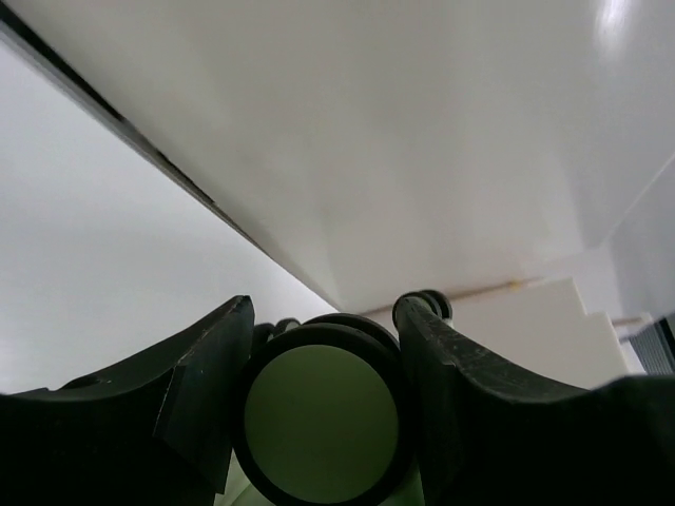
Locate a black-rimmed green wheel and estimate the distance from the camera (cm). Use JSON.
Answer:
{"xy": [322, 423], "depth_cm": 10.6}

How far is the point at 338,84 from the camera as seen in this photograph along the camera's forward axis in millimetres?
323

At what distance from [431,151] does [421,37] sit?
0.14 meters

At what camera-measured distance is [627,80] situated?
14.37 inches

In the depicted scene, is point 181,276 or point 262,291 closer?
point 181,276

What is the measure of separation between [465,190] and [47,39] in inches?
16.24

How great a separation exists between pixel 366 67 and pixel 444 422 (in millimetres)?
288

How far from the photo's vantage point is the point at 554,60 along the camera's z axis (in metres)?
0.33

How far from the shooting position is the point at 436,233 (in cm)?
58.2

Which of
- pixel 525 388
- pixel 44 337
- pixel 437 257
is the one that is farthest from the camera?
pixel 437 257

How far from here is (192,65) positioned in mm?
301

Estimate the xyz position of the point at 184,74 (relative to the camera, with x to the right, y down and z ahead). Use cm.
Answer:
(-10.9, -13.7, 30.8)

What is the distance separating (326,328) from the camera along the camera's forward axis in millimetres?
110

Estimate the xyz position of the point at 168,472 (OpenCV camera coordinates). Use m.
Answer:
(-0.030, 0.040, 0.076)

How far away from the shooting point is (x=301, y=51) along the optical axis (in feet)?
0.96

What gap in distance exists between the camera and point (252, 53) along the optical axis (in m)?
0.29

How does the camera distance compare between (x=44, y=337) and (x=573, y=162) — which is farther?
(x=573, y=162)

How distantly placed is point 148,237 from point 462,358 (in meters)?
0.31
